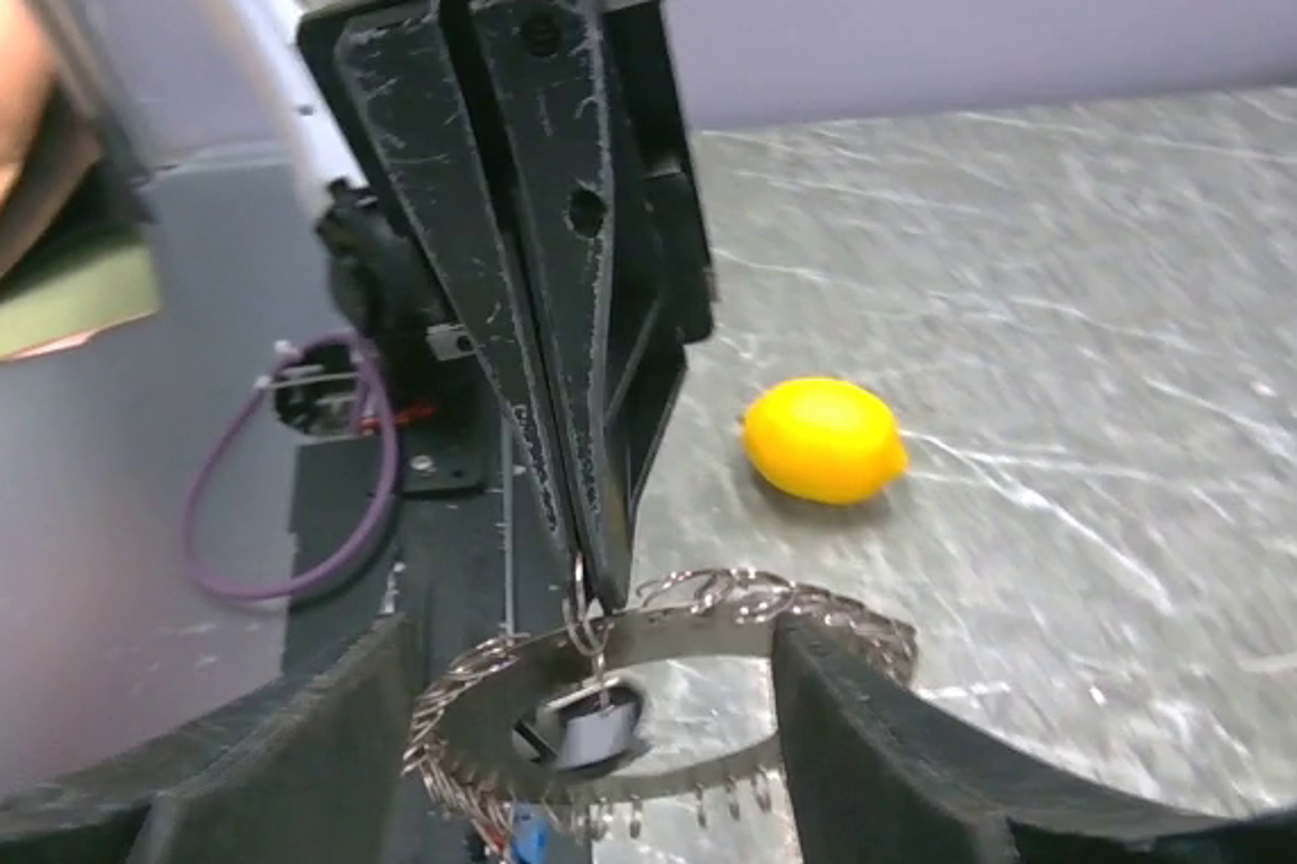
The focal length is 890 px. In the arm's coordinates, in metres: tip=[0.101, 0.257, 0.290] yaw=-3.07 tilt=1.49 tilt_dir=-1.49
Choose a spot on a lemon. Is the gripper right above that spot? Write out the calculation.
Lemon: at (821, 436)
Spot straight below the gripper: (614, 767)
Offset right in the image ≈ 0.095 m
Offset up in the image ≈ 0.238 m
Image right, in the arm's axes = (cos(yaw), sin(yaw)) = (cos(-3.07), sin(-3.07)) = (-0.997, -0.072)
Image up, in the arm's axes = (-sin(yaw), cos(yaw)) = (0.072, -0.997)
Move = offset right × image right + offset up × image up = 0.095 × (-0.997, -0.072) + 0.238 × (0.072, -0.997) = (-0.078, -0.244) m
Goal = tip + move = (0.101, 0.257) + (-0.078, -0.244) = (0.023, 0.013) m
Distance to move = √((-0.078)² + (-0.244)²) = 0.256 m
Lined up (within 0.02 m)? 0.256 ≥ 0.02, so no
